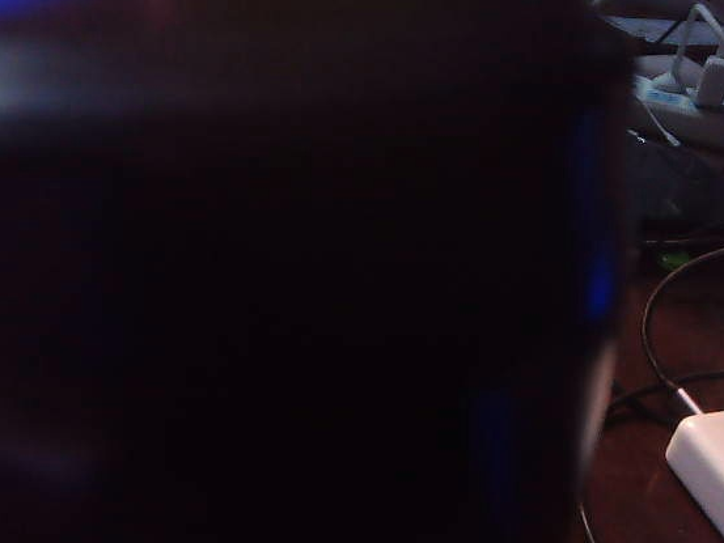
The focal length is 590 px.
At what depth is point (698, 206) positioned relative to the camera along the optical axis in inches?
16.81

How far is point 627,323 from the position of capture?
365mm

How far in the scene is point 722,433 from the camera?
25.5 centimetres

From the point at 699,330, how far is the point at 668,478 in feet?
0.418

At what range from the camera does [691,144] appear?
619 millimetres

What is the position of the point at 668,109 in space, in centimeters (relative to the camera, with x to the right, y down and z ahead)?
(32.1, -17.0, 62.8)

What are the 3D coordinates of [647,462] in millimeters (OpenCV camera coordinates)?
(130, 87, 274)

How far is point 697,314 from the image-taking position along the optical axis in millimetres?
373

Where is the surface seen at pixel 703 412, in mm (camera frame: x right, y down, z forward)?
(159, 66, 280)

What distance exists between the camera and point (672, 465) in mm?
267

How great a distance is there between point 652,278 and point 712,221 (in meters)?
0.056

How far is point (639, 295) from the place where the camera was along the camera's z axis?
38.9 cm

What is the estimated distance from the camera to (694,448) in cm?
25.5

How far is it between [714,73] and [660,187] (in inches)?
10.03

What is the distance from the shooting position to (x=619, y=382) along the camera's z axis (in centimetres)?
31.8
